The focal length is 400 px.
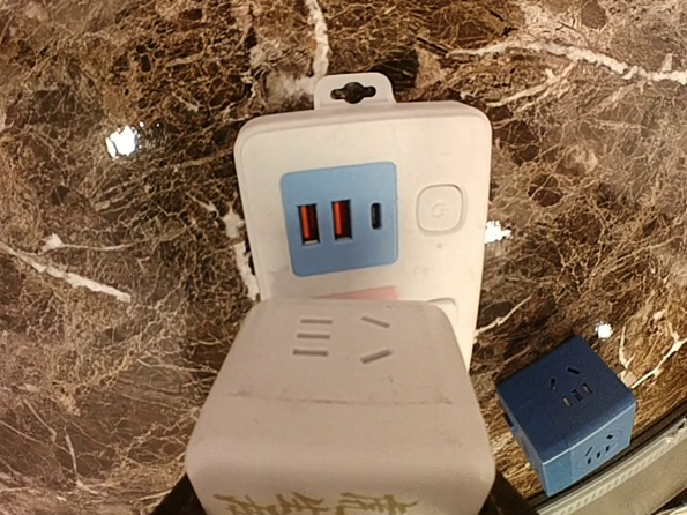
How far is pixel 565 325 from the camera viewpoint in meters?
0.198

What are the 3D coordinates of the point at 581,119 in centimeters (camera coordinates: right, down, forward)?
(10.5, -6.0, 14.6)

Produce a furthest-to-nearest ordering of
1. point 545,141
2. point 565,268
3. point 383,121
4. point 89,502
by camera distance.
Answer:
point 89,502, point 565,268, point 545,141, point 383,121

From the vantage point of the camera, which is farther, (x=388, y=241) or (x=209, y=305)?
(x=209, y=305)

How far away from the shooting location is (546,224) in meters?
0.166

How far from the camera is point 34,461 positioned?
191 mm

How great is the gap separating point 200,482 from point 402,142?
98 millimetres

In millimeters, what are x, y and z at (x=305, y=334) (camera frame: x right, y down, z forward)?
(-9, 17, 89)

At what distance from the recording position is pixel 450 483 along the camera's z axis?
56 mm

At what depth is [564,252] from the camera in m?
0.175

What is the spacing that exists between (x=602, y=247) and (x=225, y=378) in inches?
7.60

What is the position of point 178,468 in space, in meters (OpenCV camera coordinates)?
(-0.100, 0.129, 0.204)

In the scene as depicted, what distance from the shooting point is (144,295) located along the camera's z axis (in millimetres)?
151

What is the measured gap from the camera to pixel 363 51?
0.405 ft

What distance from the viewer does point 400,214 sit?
11.9cm

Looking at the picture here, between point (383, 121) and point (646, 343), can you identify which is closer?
point (383, 121)

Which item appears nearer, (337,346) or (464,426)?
(464,426)

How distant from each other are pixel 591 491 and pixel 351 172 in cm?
45.3

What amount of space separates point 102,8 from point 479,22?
13.5 centimetres

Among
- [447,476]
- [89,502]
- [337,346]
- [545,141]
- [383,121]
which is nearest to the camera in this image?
[447,476]

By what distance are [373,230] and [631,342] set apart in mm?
226

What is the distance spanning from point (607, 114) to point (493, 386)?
0.156 meters

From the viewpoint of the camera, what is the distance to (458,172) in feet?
0.381
